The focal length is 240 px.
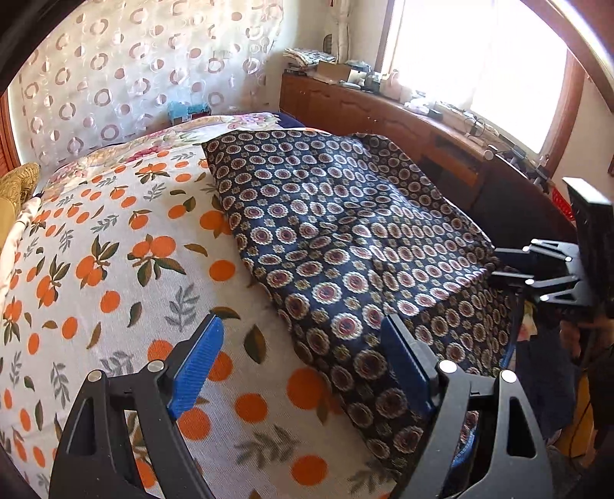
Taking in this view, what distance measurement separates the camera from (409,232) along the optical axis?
0.21 m

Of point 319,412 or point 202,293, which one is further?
point 202,293

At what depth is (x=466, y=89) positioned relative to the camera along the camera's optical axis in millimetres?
922

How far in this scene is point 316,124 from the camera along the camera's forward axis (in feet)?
5.16

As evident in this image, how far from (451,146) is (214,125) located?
120.2 cm

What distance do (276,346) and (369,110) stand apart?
4.801 ft

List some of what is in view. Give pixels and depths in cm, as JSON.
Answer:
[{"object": "orange-print sheet", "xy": [115, 268], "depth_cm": 14.6}]

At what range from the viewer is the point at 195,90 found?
52.89 inches

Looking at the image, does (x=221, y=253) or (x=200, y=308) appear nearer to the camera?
(x=200, y=308)

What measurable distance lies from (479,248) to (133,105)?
2.02m

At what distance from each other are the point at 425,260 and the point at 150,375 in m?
0.21

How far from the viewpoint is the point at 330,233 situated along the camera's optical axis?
18.4 cm

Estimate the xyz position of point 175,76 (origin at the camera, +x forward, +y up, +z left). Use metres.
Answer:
(1.173, 1.337, 0.929)

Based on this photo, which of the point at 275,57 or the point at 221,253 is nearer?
the point at 221,253

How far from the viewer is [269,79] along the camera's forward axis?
1.56 meters

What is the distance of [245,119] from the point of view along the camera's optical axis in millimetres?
1131

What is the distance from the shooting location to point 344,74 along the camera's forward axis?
1248 millimetres

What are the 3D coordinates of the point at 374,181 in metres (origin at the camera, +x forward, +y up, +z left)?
(0.260, 0.089, -0.087)
